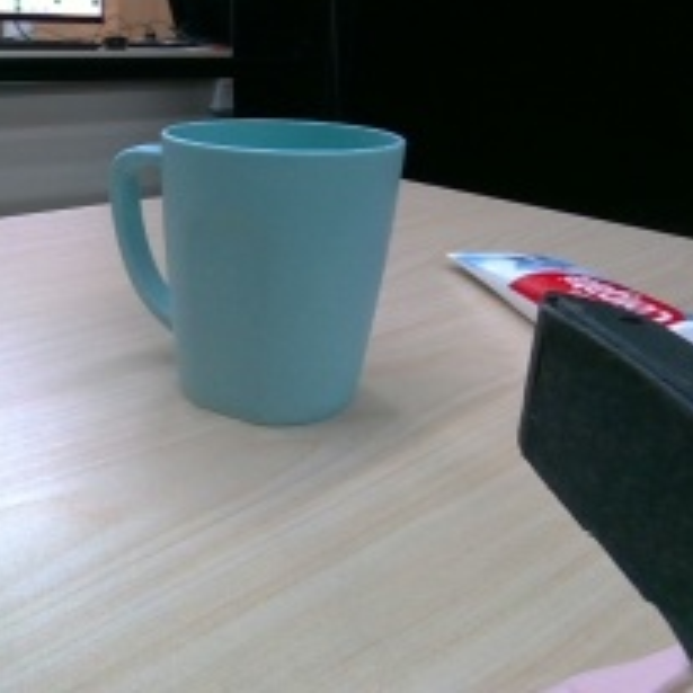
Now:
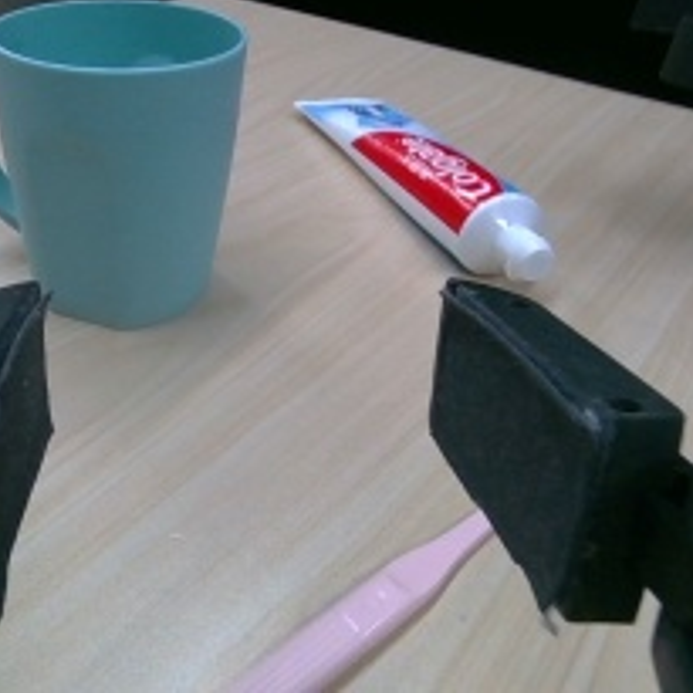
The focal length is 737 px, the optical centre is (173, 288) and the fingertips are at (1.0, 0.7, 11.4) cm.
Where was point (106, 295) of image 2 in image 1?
[247, 387]
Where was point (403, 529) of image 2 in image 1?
[586, 650]
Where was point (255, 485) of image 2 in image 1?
[403, 581]
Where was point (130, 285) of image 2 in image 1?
[272, 377]
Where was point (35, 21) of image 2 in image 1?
[204, 128]
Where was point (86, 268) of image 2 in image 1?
[231, 357]
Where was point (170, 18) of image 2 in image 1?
[329, 130]
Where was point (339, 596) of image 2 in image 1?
out of view
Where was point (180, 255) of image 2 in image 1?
[328, 350]
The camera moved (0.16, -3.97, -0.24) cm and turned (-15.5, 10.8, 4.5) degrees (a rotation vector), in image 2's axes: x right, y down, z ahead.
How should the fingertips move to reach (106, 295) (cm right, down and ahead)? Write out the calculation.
In image 1: (247, 387)
Lens distortion: small
Without the rotation = (247, 387) rotated by (15.5, -10.8, -4.5) degrees = (107, 185)
Parallax in y = 185 − 295 = -110 px
Pixels from centre = 185 − 288 = -103 px
Depth = (focal length × move down − pixels from centre × move ahead) ÷ parallax = (737 × (-3.97) − (-103) × (-0.24)) ÷ (-110) = (-2925.89 − 24.72) ÷ (-110) = -2950.61 ÷ (-110) = 26.8 cm
Right of the camera = (x − centre x) × depth ÷ focal length = (106 − 173) × 26.8 ÷ 737 = -2.4 cm
Down from the camera = (y − centre y) × depth ÷ focal length = (295 − 288) × 26.8 ÷ 737 = 0.3 cm
From the fingertips = (right, down, depth) − fingertips = (-2.4, 0.3, 26.8) − (1.0, 0.7, 11.4) = (-3.4, -0.4, 15.4) cm
Between the fingers? no
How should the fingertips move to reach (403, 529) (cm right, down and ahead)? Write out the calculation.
In image 1: (586, 650)
Lens distortion: small
Without the rotation = (586, 650) rotated by (15.5, -10.8, -4.5) degrees = (410, 386)
Parallax in y = 386 − 529 = -143 px
Pixels from centre = 386 − 288 = 98 px
Depth = (focal length × move down − pixels from centre × move ahead) ÷ parallax = (737 × (-3.97) − 98 × (-0.24)) ÷ (-143) = (-2925.89 − (-23.52)) ÷ (-143) = -2902.37 ÷ (-143) = 20.3 cm
Right of the camera = (x − centre x) × depth ÷ focal length = (403 − 173) × 20.3 ÷ 737 = 6.3 cm
Down from the camera = (y − centre y) × depth ÷ focal length = (529 − 288) × 20.3 ÷ 737 = 6.6 cm
From the fingertips = (right, down, depth) − fingertips = (6.3, 6.6, 20.3) − (1.0, 0.7, 11.4) = (5.3, 5.9, 8.9) cm
Between the fingers? no
